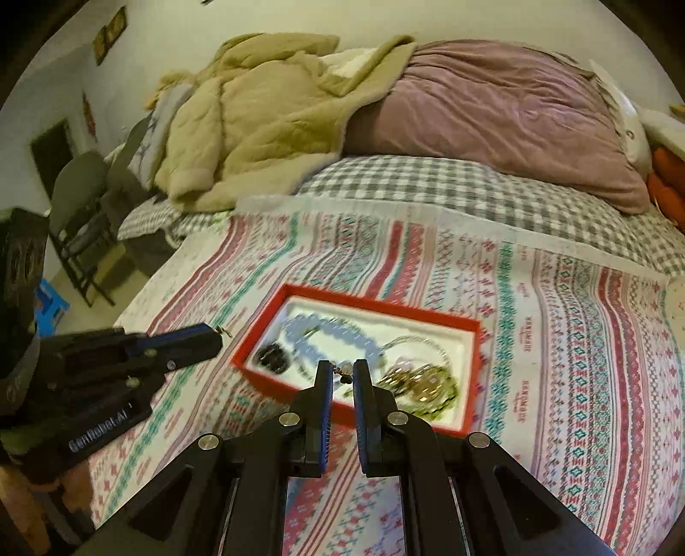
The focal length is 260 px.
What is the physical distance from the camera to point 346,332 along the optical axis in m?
0.22

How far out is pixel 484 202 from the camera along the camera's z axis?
0.34 metres

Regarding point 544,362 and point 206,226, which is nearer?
point 544,362

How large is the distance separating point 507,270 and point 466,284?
69mm

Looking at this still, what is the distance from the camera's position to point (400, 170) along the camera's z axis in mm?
435

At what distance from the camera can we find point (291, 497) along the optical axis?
16.3 centimetres

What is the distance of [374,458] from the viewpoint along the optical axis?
62mm

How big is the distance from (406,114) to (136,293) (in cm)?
142.2

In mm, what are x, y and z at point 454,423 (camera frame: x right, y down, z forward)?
(76, 85, 156)

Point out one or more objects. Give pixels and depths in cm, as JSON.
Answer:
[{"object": "patterned bedspread", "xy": [557, 342], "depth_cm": 20.6}]

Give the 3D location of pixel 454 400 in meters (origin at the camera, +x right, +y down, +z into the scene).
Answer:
(0.079, 0.073, 0.169)

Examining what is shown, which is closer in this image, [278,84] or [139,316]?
[139,316]

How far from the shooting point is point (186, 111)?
0.52 metres

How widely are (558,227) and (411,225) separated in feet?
0.78

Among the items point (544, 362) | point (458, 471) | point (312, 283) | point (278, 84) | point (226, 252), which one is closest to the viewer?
point (458, 471)

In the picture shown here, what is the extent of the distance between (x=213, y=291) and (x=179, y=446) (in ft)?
0.76

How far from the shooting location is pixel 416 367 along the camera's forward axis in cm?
19.7

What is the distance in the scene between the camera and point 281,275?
0.34 meters
